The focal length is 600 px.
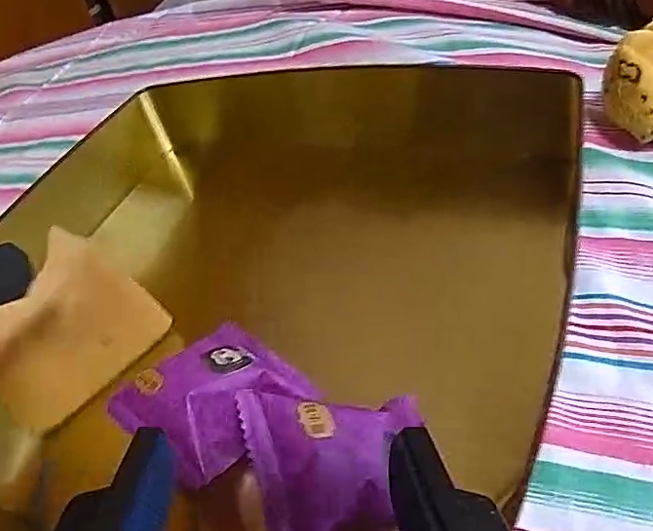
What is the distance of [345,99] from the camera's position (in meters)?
0.325

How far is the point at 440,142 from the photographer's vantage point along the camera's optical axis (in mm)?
318

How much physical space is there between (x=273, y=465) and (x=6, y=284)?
96 millimetres

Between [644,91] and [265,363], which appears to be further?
[644,91]

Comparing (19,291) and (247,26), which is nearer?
(19,291)

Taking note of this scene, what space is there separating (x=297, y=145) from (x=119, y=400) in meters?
0.208

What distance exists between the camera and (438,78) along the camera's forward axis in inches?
11.52

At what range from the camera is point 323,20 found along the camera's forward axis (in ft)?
1.628

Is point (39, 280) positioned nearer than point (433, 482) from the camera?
No

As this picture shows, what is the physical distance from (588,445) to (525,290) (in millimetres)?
77

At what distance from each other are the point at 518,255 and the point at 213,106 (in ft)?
0.692

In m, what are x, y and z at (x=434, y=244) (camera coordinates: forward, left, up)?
(0.272, -0.049, 0.010)

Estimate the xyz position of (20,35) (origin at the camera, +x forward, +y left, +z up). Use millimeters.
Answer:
(1000, 588, 457)

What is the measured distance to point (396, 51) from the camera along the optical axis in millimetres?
418

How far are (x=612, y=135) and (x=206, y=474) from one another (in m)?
0.265

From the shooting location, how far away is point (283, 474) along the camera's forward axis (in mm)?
156

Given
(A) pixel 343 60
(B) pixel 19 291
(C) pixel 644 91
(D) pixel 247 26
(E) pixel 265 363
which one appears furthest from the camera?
(D) pixel 247 26

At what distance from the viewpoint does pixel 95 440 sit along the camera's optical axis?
0.755 feet

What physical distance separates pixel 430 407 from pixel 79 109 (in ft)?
1.483

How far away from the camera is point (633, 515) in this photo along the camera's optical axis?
0.159 meters

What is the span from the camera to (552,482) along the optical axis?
0.580 feet

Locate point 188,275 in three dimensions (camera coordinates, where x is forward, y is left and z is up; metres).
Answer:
(0.295, 0.069, -0.005)

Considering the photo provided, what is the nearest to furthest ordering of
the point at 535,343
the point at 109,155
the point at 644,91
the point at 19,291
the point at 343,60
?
1. the point at 19,291
2. the point at 535,343
3. the point at 644,91
4. the point at 109,155
5. the point at 343,60
